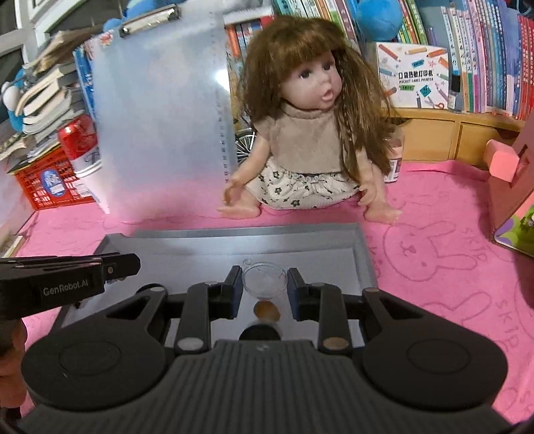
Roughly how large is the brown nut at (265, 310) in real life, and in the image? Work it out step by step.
Real size ≈ 2.2 cm
Endpoints: (258, 300), (274, 323)
Size in pixels = √((274 - 258)² + (323 - 300)²) = 28 px
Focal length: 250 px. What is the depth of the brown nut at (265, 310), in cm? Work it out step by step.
Depth = focal length × real size / size in pixels = 250 × 2.2 / 28 = 19.6 cm
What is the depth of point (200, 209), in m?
0.329
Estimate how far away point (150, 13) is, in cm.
24.6
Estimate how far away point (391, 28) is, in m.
0.226
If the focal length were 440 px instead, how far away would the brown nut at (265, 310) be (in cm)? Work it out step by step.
Depth = focal length × real size / size in pixels = 440 × 2.2 / 28 = 34.6 cm
